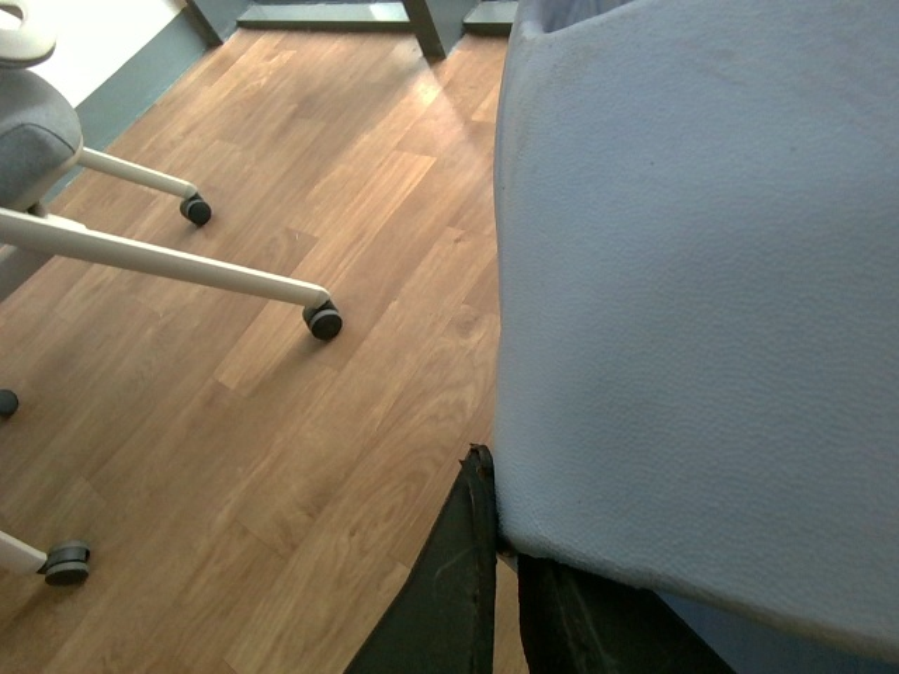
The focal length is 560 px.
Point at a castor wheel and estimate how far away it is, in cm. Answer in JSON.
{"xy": [323, 319], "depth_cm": 80.3}
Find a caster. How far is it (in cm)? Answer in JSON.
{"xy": [198, 214], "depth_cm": 109.8}
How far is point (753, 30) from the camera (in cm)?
6.6
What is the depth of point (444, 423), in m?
0.712
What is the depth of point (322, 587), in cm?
64.9
